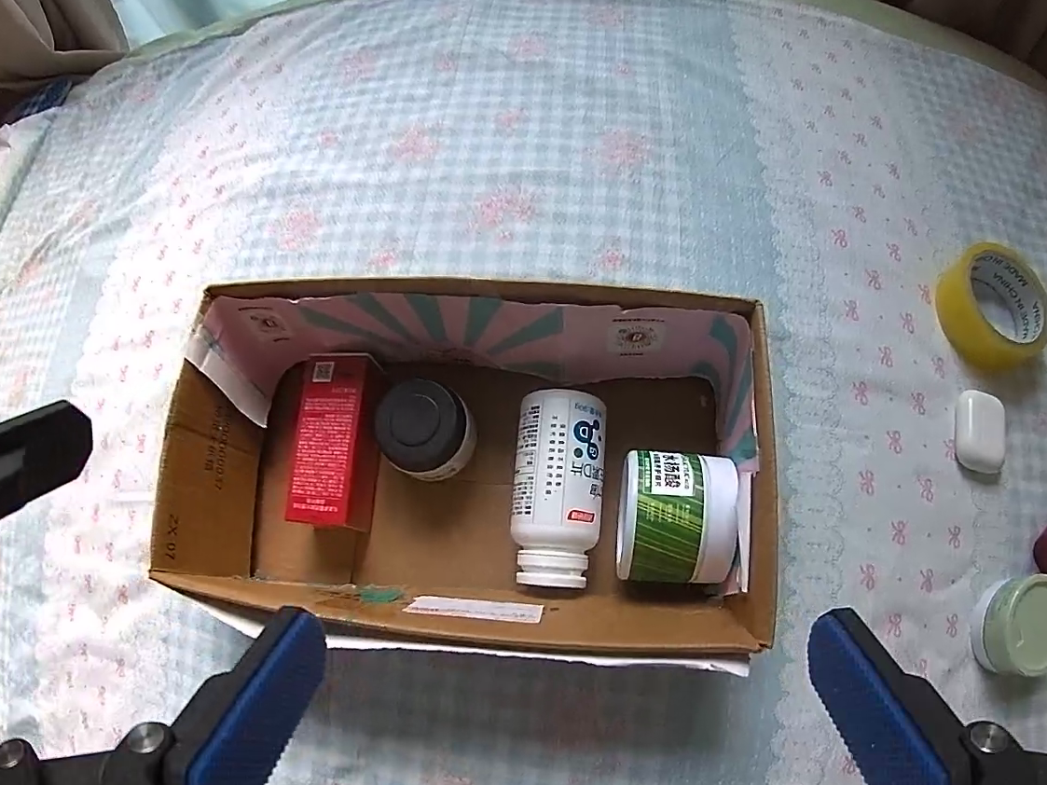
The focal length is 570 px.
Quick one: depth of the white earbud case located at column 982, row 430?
31.9 cm.

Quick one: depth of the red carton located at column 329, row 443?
31.4 cm.

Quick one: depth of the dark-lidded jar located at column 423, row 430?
31.0 cm.

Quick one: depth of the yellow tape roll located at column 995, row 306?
35.6 cm.

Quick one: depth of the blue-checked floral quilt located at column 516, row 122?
41.5 cm.

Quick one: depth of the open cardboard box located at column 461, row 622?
24.6 cm.

